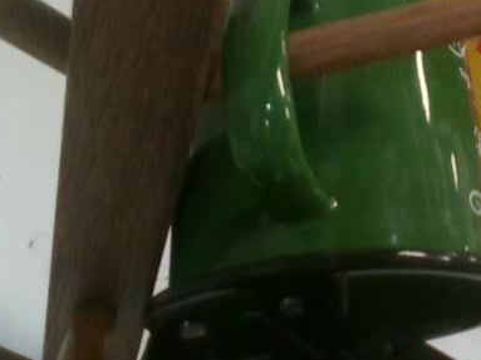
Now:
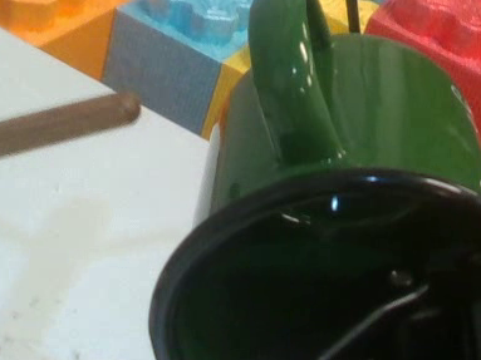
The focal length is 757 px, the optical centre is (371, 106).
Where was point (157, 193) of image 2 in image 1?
hidden
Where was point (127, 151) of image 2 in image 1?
hidden
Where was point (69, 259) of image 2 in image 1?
hidden
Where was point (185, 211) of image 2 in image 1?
hidden
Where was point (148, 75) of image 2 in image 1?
hidden
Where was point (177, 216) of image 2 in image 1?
hidden
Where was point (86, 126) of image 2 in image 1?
[461, 29]
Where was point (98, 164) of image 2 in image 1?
hidden
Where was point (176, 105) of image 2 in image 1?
hidden
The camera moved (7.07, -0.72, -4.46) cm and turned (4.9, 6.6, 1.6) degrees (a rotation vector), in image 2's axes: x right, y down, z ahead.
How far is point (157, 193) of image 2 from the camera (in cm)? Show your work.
In image 1: hidden, so can't triangulate
Depth ≈ 59.4 cm
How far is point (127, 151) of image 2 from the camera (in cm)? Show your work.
In image 1: hidden, so can't triangulate
Depth ≈ 61.9 cm
